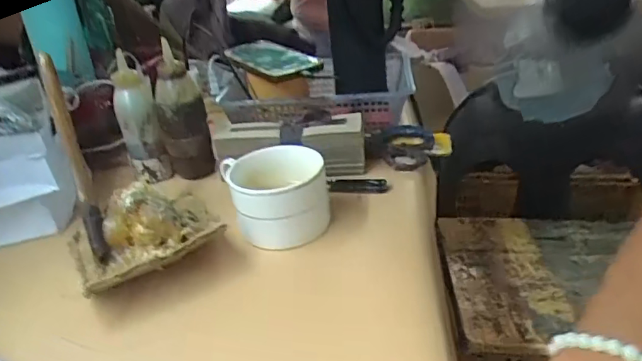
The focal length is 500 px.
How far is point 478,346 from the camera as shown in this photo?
0.51m

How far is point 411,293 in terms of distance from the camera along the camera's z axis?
0.47m

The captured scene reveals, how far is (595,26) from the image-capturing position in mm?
615

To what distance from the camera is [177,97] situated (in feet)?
1.71

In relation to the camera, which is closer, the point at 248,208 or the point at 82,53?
the point at 248,208

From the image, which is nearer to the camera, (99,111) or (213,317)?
(213,317)

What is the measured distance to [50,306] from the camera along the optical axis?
38.2cm

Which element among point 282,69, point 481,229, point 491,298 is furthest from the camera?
point 481,229

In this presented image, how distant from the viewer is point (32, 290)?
40.0cm

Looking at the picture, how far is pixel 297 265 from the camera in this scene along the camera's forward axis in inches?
17.29

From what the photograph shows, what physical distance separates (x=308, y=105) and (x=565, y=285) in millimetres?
376

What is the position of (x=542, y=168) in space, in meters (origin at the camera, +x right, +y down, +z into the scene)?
(0.406, -0.022, 0.909)

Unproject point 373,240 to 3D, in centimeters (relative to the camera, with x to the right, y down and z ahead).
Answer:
(5.0, 5.8, 47.1)

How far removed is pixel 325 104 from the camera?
601mm

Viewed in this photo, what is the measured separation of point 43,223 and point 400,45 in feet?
3.96

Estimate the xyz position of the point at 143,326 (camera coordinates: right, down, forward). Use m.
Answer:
(-0.136, 0.112, 0.379)

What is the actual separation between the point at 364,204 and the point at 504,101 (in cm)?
44.4

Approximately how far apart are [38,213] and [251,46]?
1.230 feet

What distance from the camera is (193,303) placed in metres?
0.40

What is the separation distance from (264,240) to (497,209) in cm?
68.3

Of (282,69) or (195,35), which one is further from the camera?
(195,35)

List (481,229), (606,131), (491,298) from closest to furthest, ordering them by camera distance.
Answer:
(491,298)
(481,229)
(606,131)

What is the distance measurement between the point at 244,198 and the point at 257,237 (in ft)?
0.13
